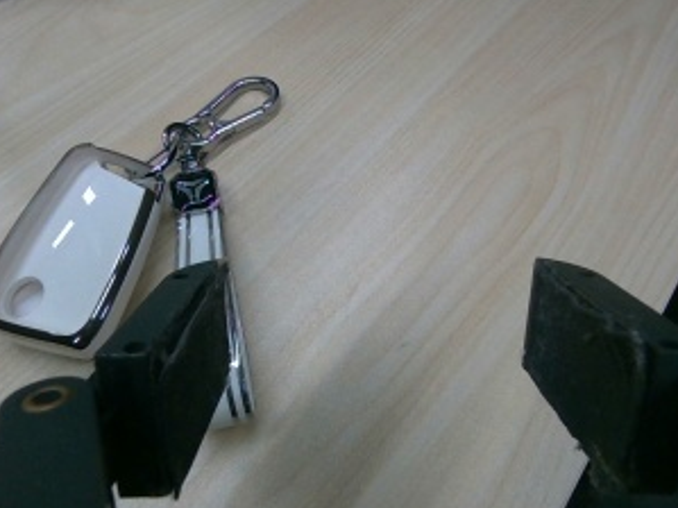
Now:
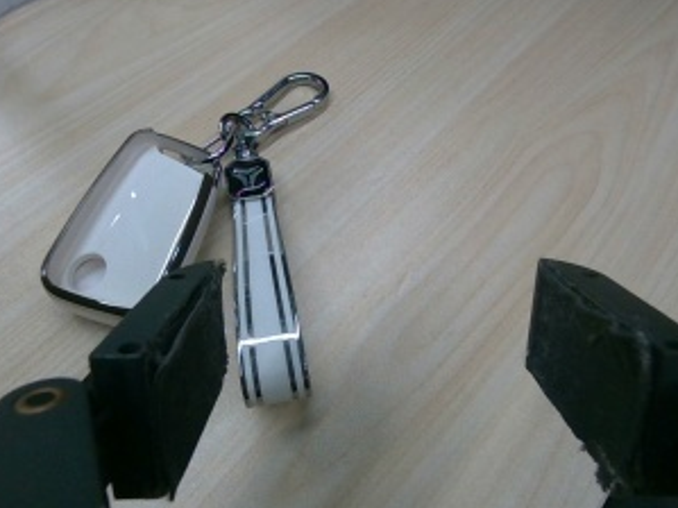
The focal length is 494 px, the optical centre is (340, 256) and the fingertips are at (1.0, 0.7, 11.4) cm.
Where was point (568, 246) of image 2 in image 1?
[525, 247]
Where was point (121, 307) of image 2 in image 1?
[57, 334]
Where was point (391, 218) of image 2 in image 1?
[343, 226]
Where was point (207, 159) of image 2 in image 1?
[149, 173]
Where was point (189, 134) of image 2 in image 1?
[133, 147]
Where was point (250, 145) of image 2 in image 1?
[197, 156]
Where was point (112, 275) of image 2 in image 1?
[50, 300]
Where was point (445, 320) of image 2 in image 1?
[399, 332]
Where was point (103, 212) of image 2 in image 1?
[41, 232]
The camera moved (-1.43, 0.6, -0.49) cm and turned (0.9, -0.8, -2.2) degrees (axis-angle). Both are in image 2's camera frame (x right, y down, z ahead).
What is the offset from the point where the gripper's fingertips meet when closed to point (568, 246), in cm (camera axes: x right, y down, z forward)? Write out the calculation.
In image 1: (525, 247)
Lens distortion: small
Without the rotation = (525, 247) rotated by (-0.9, 0.8, 2.2) degrees = (533, 262)
Shift in x = 533 − 568 = -35 px
Pixels from centre = 533 − 340 = 193 px
Depth = (focal length × move right − pixels from centre × move ahead) ÷ shift = (494 × (-1.43) − 193 × (-0.49)) ÷ (-35) = (-706.42 − (-94.57)) ÷ (-35) = -611.85 ÷ (-35) = 17.5 cm
Right of the camera = (x − centre x) × depth ÷ focal length = (568 − 340) × 17.5 ÷ 494 = 8.1 cm
Down from the camera = (y − centre y) × depth ÷ focal length = (246 − 256) × 17.5 ÷ 494 = -0.4 cm
From the fingertips = (right, down, depth) − fingertips = (8.1, -0.4, 17.5) − (1.0, 0.7, 11.4) = (7.1, -1.1, 6.1) cm
Between the fingers? no
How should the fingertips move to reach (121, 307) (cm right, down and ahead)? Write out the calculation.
In image 1: (57, 334)
Lens distortion: small
Without the rotation = (57, 334) rotated by (-0.9, 0.8, 2.2) degrees = (63, 331)
Shift in x = 63 − 121 = -58 px
Pixels from centre = 63 − 340 = -277 px
Depth = (focal length × move right − pixels from centre × move ahead) ÷ shift = (494 × (-1.43) − (-277) × (-0.49)) ÷ (-58) = (-706.42 − 135.73) ÷ (-58) = -842.15 ÷ (-58) = 14.5 cm
Right of the camera = (x − centre x) × depth ÷ focal length = (121 − 340) × 14.5 ÷ 494 = -6.4 cm
Down from the camera = (y − centre y) × depth ÷ focal length = (307 − 256) × 14.5 ÷ 494 = 1.5 cm
From the fingertips = (right, down, depth) − fingertips = (-6.4, 1.5, 14.5) − (1.0, 0.7, 11.4) = (-7.4, 0.8, 3.1) cm
Between the fingers? no
